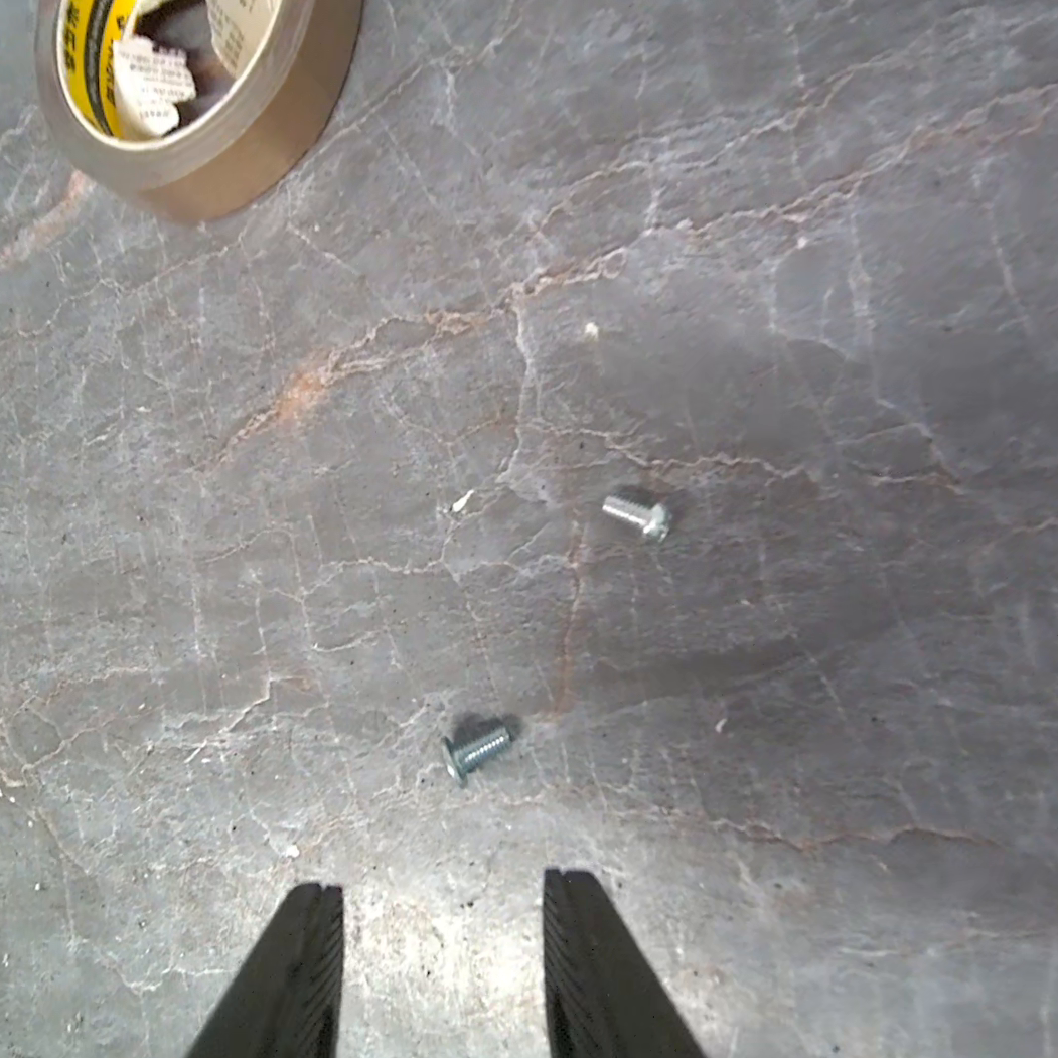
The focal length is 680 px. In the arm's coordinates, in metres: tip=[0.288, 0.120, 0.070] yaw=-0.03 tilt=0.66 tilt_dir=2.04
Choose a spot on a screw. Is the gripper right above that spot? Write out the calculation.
Screw: at (467, 754)
Where the gripper would land: (543, 816)
Offset right in the image ≈ -0.016 m
Offset up in the image ≈ 0.013 m
Image right, in the arm's axes = (cos(yaw), sin(yaw)) = (cos(-0.03), sin(-0.03)) = (1.000, -0.030)
Image up, in the arm's axes = (-sin(yaw), cos(yaw)) = (0.030, 1.000)
Move = offset right × image right + offset up × image up = -0.016 × (1.000, -0.030) + 0.013 × (0.030, 1.000) = (-0.016, 0.013) m
New position = tip + move = (0.288, 0.120) + (-0.016, 0.013) = (0.272, 0.133) m
Distance to move = √((-0.016)² + 0.013²) = 0.021 m
Lined up (within 0.02 m)? 0.021 ≥ 0.02, so no
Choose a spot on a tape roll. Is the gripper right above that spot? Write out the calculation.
Tape roll: at (198, 171)
Where the gripper would land: (543, 816)
Offset right in the image ≈ -0.088 m
Offset up in the image ≈ 0.152 m
Image right, in the arm's axes = (cos(yaw), sin(yaw)) = (cos(-0.03), sin(-0.03)) = (1.000, -0.030)
Image up, in the arm's axes = (-sin(yaw), cos(yaw)) = (0.030, 1.000)
Move = offset right × image right + offset up × image up = -0.088 × (1.000, -0.030) + 0.152 × (0.030, 1.000) = (-0.083, 0.155) m
New position = tip + move = (0.288, 0.120) + (-0.083, 0.155) = (0.205, 0.275) m
Distance to move = √((-0.083)² + 0.155²) = 0.176 m
Lined up (within 0.02 m)? 0.176 ≥ 0.02, so no
